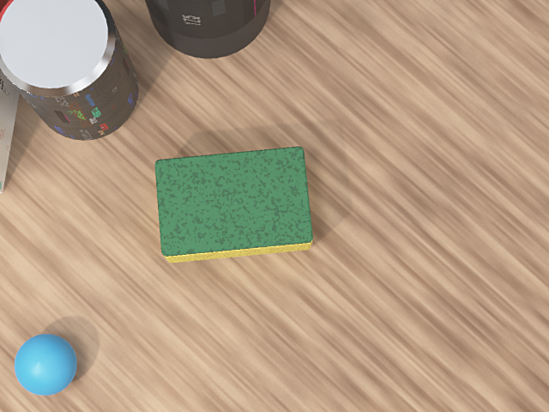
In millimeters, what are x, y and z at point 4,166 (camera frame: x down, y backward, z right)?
(-28, -686, -186)

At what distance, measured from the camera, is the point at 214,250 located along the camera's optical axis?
2.112 ft

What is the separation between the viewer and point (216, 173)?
0.653 metres

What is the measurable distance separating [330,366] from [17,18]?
0.300m

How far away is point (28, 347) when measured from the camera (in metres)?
0.634

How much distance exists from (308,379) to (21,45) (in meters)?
0.283

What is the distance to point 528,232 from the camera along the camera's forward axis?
683mm

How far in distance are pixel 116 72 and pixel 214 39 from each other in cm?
8.3

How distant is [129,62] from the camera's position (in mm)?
654

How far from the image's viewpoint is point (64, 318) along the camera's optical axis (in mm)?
673

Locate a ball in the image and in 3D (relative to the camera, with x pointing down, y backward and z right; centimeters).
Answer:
(45, 364), at (10.0, -62.8, -14.4)

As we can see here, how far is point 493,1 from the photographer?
2.346ft

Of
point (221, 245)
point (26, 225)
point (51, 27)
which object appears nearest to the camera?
point (51, 27)

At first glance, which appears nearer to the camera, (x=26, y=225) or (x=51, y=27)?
(x=51, y=27)

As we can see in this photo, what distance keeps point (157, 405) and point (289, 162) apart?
18.4cm

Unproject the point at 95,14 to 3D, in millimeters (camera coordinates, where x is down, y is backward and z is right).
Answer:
(-115, -597, -107)

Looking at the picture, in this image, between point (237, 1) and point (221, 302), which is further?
point (221, 302)

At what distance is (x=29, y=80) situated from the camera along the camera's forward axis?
0.590 meters
